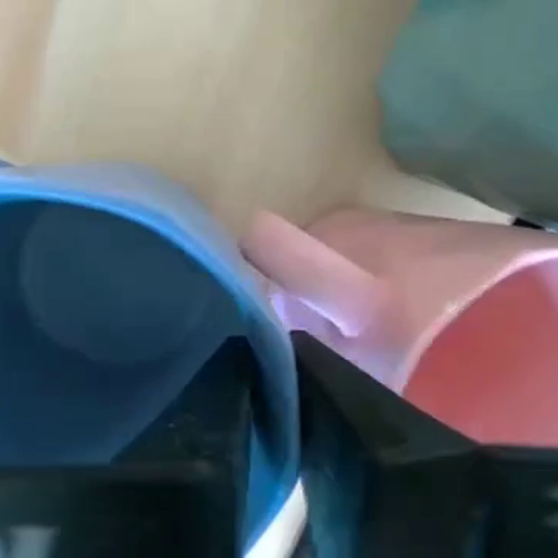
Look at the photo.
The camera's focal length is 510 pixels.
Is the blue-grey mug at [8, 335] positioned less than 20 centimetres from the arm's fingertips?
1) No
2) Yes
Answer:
2
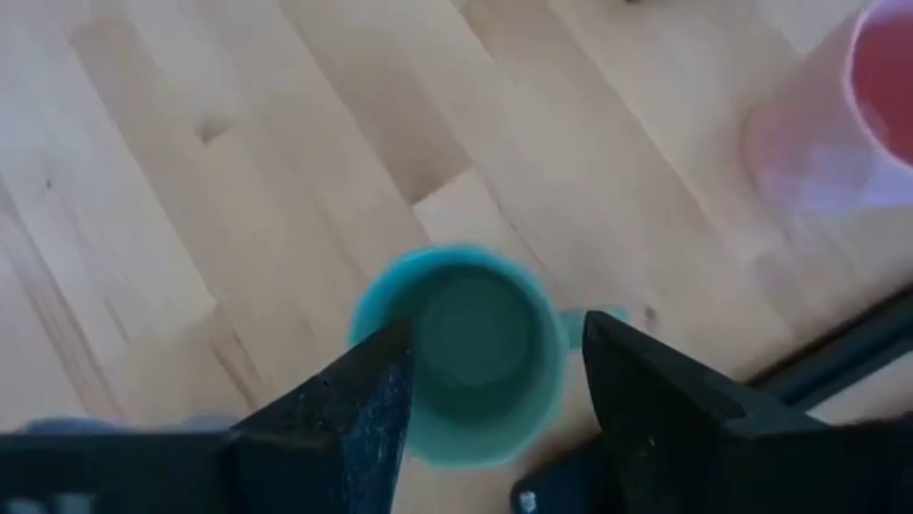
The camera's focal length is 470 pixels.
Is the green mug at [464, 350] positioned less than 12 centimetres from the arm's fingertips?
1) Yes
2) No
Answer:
2
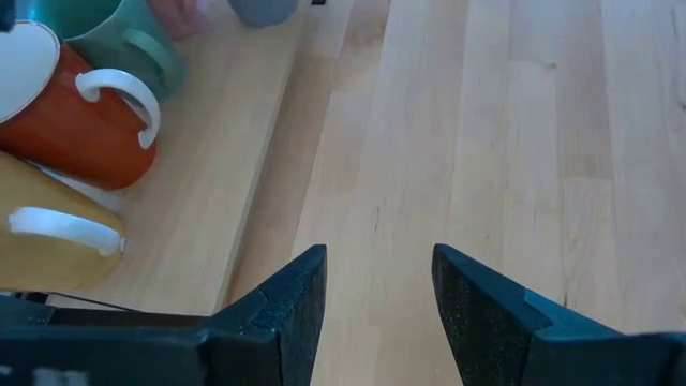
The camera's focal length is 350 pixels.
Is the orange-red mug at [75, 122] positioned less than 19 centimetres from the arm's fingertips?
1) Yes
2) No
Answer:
2
